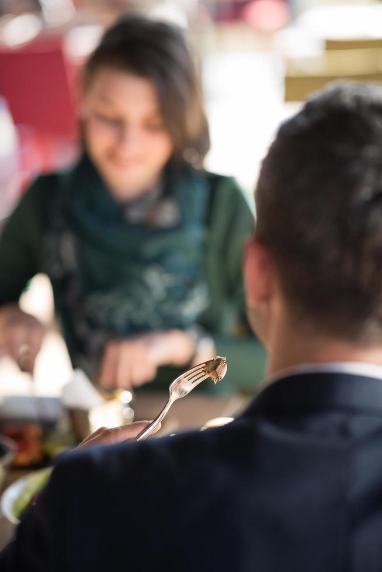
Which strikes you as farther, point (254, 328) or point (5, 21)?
point (5, 21)

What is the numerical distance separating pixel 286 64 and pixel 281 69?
4526 mm

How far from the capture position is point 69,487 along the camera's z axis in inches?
22.3

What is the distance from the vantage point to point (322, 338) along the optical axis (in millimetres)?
606

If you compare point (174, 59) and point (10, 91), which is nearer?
point (174, 59)

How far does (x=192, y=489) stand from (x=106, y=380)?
2.59ft

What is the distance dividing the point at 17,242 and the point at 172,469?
1.29 meters

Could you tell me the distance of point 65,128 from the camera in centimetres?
355

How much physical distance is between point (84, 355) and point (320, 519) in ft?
4.00

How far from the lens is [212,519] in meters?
0.53

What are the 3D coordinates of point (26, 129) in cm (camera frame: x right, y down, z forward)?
(-98, -93, 392)

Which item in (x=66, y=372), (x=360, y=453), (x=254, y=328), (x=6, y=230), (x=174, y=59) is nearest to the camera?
(x=360, y=453)

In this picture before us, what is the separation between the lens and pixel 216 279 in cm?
168

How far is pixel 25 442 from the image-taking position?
1.18 meters

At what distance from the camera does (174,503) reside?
0.54 m

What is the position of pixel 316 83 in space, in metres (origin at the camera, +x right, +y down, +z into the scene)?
(0.39, -0.63, 2.04)

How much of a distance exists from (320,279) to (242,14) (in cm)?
892

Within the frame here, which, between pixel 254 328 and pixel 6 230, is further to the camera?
pixel 6 230

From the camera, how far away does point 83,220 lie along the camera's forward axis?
1667mm

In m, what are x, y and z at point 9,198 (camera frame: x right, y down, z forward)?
(-1.11, -0.54, 4.02)

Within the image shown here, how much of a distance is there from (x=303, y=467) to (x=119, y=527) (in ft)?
0.53

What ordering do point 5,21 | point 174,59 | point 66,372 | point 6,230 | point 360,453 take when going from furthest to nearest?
point 5,21 → point 66,372 → point 6,230 → point 174,59 → point 360,453

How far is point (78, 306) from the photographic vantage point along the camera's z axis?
1669 mm
